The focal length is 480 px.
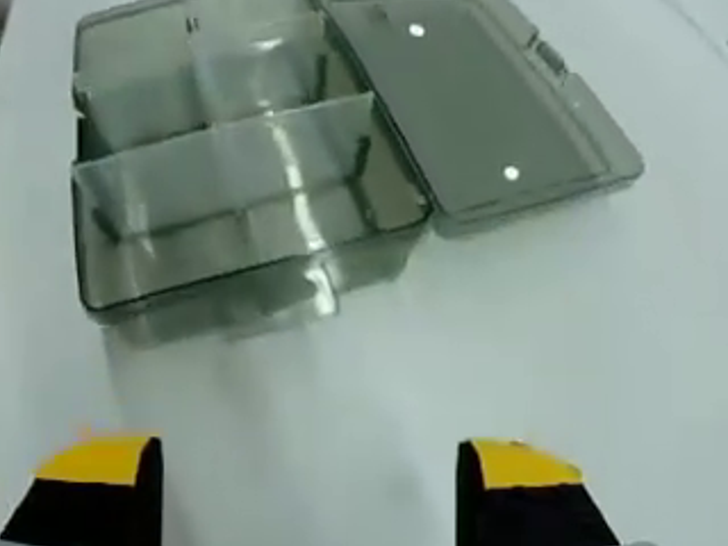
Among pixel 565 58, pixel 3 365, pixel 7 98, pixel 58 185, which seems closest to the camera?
pixel 3 365

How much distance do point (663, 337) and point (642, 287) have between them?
0.026 metres

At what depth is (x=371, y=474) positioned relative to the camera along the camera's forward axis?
0.523 feet

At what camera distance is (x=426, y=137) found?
18.9 cm

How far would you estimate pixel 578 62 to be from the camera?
10.49 inches

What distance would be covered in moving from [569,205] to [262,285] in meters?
0.152

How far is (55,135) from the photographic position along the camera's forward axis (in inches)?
8.08

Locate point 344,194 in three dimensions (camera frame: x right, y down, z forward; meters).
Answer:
(-0.008, -0.033, 0.203)

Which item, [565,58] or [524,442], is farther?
[565,58]

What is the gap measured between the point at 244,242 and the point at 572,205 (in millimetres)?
153

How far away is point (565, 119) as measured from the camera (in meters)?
0.207

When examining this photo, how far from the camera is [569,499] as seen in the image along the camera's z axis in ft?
0.256

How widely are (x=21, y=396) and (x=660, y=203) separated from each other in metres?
0.317

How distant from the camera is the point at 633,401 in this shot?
7.02 inches

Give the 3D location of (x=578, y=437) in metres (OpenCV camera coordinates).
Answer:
(0.086, 0.066, 0.171)

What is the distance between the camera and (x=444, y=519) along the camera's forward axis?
0.506 feet

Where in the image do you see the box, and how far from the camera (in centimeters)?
(242, 283), 14.0 centimeters

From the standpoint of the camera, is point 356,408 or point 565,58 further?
point 565,58
